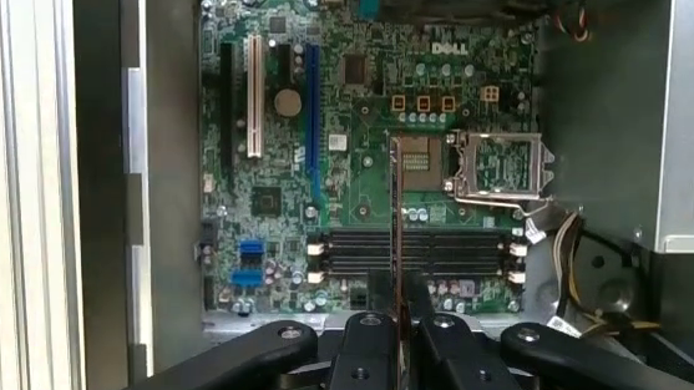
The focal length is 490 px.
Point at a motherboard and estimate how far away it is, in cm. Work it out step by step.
Pixel: (312, 85)
Endpoints: (201, 150), (539, 148)
Span in pixels = √((539 - 201)² + (150 - 148)²) = 338 px
Real span ≈ 24.5 cm
Depth = focal length × real span / span in pixels = 490 × 24.5 / 338 = 35.5 cm
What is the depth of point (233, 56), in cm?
35.4
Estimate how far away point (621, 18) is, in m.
0.26
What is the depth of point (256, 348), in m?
0.10
